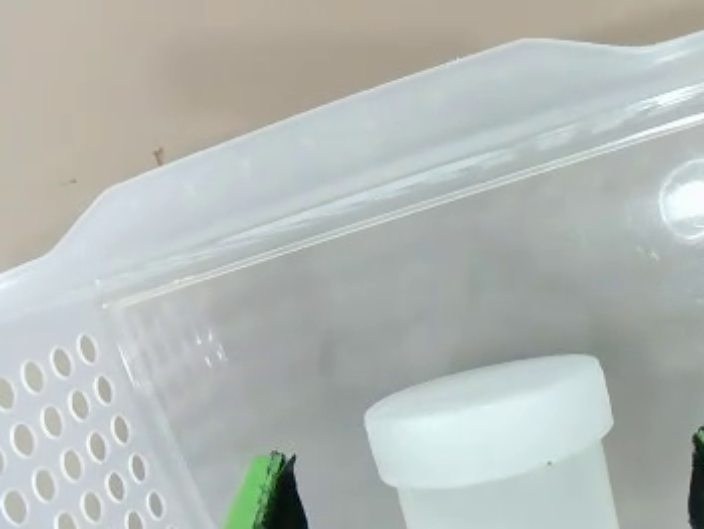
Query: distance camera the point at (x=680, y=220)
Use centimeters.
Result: It's roughly 16.2 centimeters from the lens.
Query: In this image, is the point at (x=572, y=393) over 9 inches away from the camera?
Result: no
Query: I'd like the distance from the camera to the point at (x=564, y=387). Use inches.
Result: 5.2 inches from the camera.
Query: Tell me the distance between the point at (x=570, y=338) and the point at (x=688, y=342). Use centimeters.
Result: My estimate is 3.1 centimeters.
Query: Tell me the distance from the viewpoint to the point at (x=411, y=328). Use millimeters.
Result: Approximately 182 millimeters.
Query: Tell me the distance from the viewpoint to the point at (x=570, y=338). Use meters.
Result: 0.174 meters, roughly.
